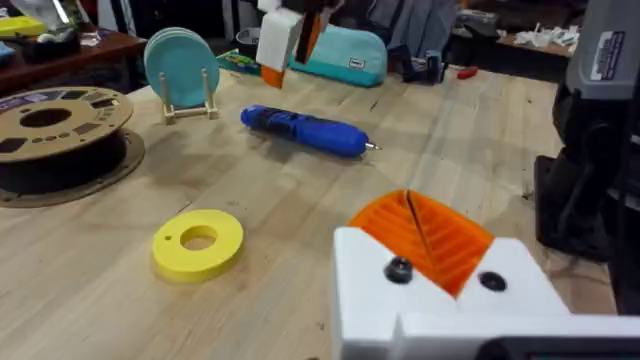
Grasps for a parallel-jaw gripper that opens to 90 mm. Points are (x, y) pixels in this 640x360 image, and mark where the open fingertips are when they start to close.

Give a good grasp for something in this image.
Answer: [[171, 300], [203, 240]]

